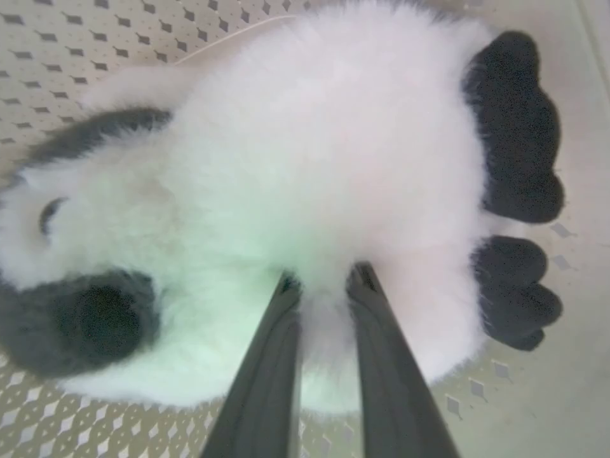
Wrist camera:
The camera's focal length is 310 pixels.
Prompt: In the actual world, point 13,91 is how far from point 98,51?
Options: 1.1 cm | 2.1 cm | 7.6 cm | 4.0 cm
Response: 4.0 cm

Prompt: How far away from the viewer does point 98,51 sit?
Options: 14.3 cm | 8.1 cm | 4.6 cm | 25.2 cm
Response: 14.3 cm

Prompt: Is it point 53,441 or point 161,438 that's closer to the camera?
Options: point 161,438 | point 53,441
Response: point 53,441

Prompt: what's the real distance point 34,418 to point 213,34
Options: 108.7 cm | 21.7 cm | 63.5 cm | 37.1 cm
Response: 21.7 cm

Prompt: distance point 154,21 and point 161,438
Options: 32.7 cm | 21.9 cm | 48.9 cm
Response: 21.9 cm

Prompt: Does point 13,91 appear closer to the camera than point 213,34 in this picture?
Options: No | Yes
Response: Yes

